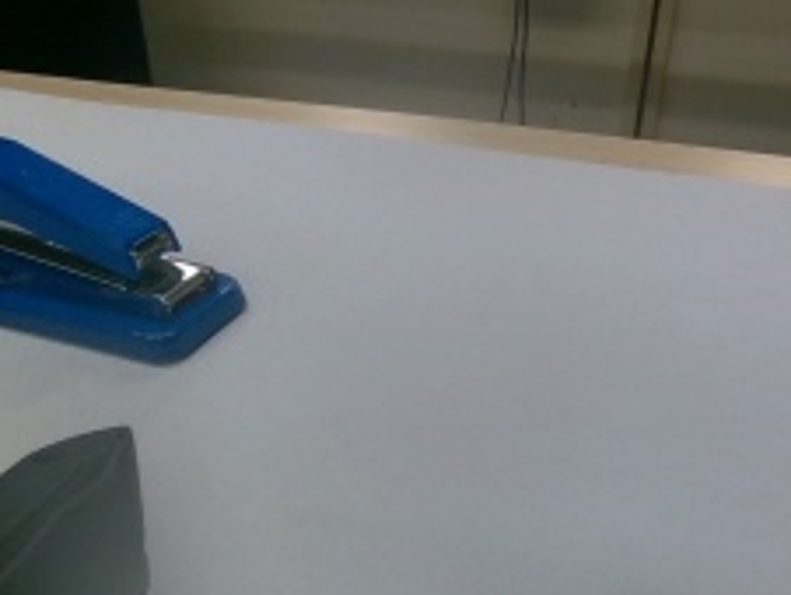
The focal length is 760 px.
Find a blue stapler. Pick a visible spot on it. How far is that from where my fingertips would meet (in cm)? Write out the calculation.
Where the fingertips would meet: pixel (482, 449), depth ≈ 11.2 cm
Blue stapler: pixel (54, 264), depth ≈ 27.4 cm
Ahead = object depth - fingertip depth = 27.4 - 11.2 = 16.2 cm
Right of the fingertips ≈ -14.2 cm
Down from the fingertips ≈ -5.7 cm
Straight-line distance = sqrt(ahead^2 + right^2 + down^2) = sqrt(16.2^2 + (-14.2)^2 + (-5.7)^2) = 22.3 cm
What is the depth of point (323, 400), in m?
0.244
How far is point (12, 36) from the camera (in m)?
1.048
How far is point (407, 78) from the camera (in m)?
1.486
